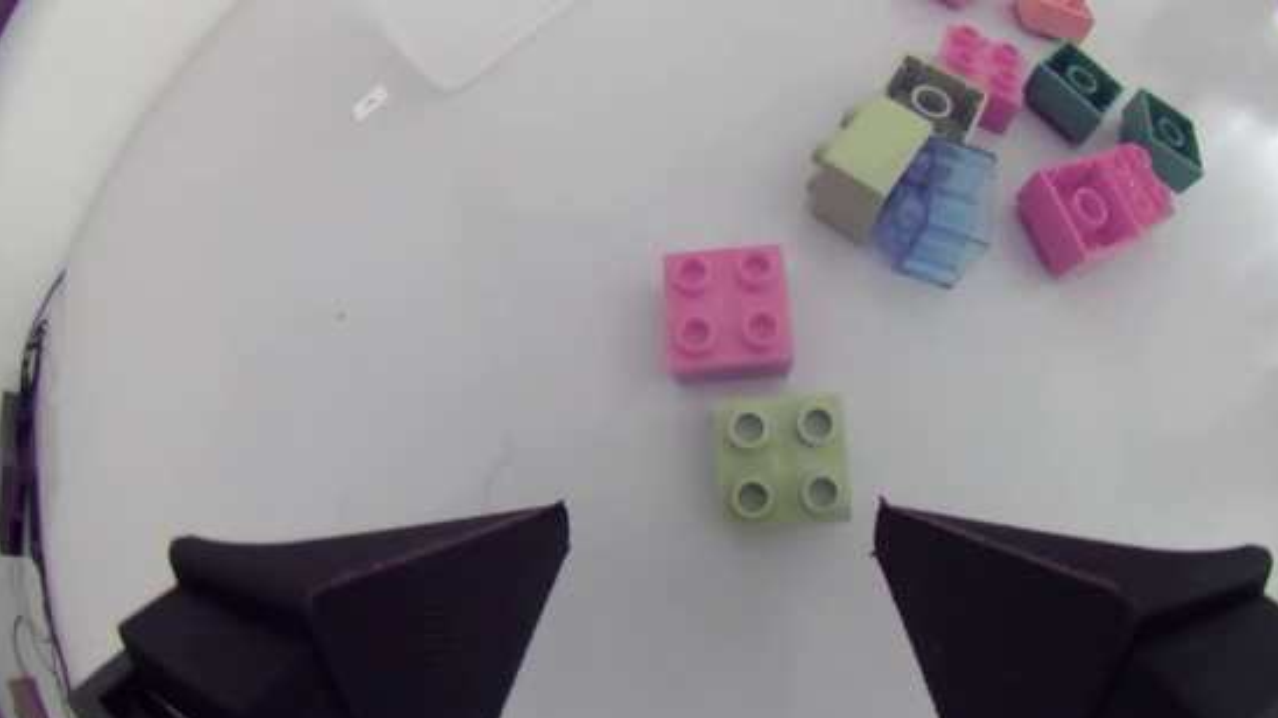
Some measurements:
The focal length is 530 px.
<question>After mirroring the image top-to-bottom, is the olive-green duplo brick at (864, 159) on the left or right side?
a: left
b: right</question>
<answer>b: right</answer>
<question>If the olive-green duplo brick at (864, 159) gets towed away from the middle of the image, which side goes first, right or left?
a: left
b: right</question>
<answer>b: right</answer>
